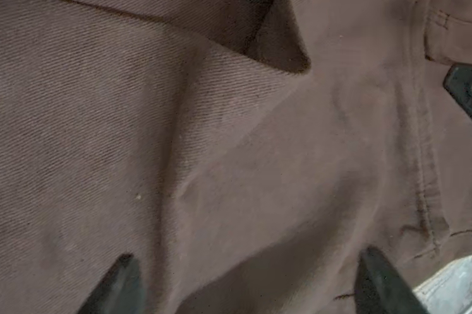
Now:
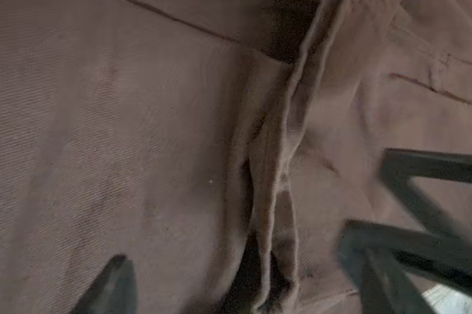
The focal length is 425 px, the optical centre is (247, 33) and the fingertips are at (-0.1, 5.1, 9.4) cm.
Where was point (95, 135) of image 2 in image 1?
out of view
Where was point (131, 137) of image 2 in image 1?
[14, 157]
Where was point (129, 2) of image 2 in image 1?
out of view
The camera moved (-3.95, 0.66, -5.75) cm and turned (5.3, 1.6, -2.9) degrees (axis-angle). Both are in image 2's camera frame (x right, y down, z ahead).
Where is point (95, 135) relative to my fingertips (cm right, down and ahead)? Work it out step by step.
Same point in image 1: out of view, so can't triangulate
Estimated depth ≈ 20.5 cm
Right of the camera ≈ -7.3 cm
Down from the camera ≈ 4.6 cm
From the fingertips = (right, down, depth) - fingertips = (-7.3, 4.6, 20.5) - (-0.1, 5.1, 9.4) = (-7.2, -0.5, 11.1) cm
If I closed now, would that point be between the fingertips? no
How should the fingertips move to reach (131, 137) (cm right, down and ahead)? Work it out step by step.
Same point in image 1: (14, 157)
Lens distortion: small
Corrected for the turn = (14, 157) rotated by (-5.3, -1.6, 2.9) degrees = (-17, 190)
Disparity in x = -17 - 131 = -148 px
Pixels from centre = -17 - 247 = -264 px
Depth = (focal length × move right - pixels from centre × move ahead) / disparity = (425 × (-3.95) - (-264) × (-5.75)) / (-148) = (-1678.75 - 1518) / (-148) = -3196.75 / (-148) = 21.6 cm
Right of the camera ≈ -5.9 cm
Down from the camera ≈ 4.9 cm
From the fingertips = (right, down, depth) - fingertips = (-5.9, 4.9, 21.6) - (-0.1, 5.1, 9.4) = (-5.8, -0.2, 12.2) cm
If I closed now, would that point be between the fingertips? no
